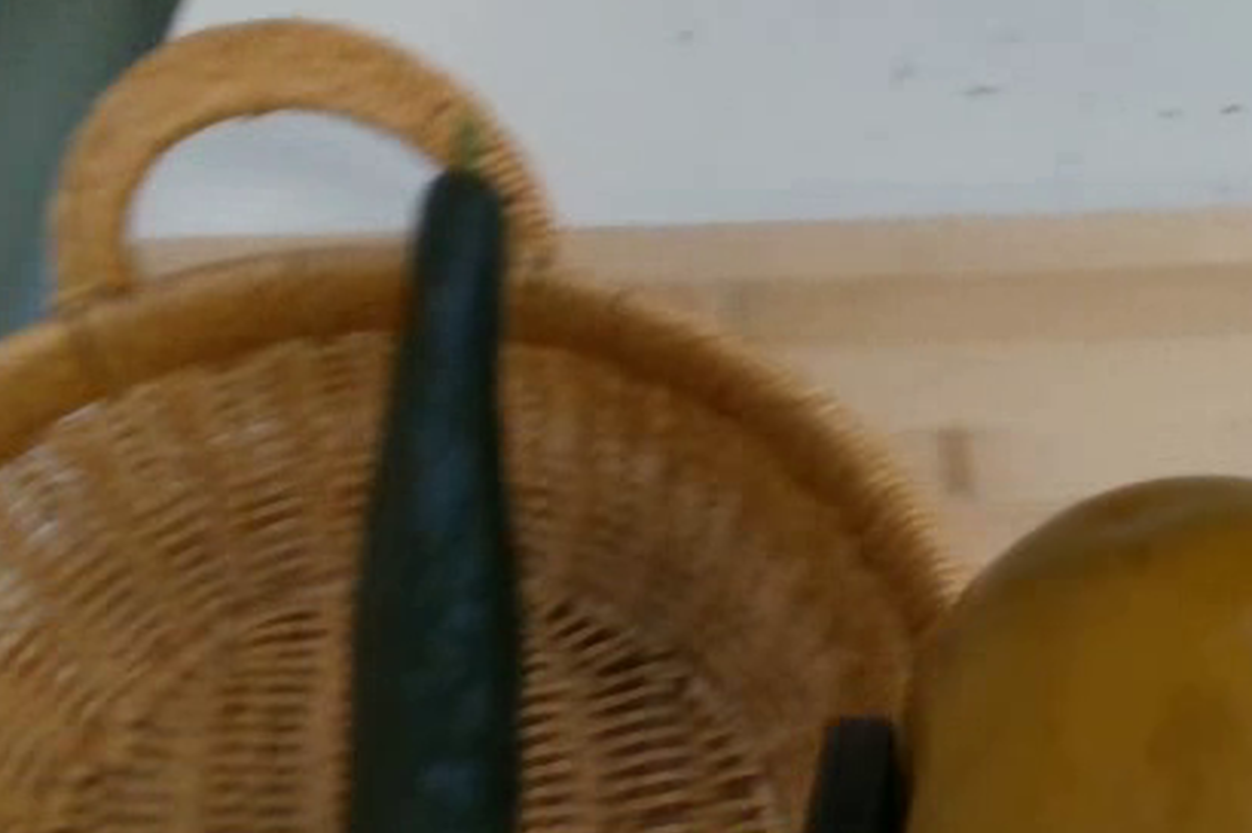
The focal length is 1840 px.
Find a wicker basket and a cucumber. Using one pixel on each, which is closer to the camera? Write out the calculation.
Wicker basket: at (90, 550), depth ≈ 42.6 cm
Cucumber: at (435, 636), depth ≈ 35.4 cm
Comparison: 35.4 < 42.6
Closer to the camera: cucumber
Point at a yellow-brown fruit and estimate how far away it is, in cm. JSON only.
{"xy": [1201, 810], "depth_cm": 14.2}
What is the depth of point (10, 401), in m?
0.400
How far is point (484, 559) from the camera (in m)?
0.361
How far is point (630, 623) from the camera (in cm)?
43.2
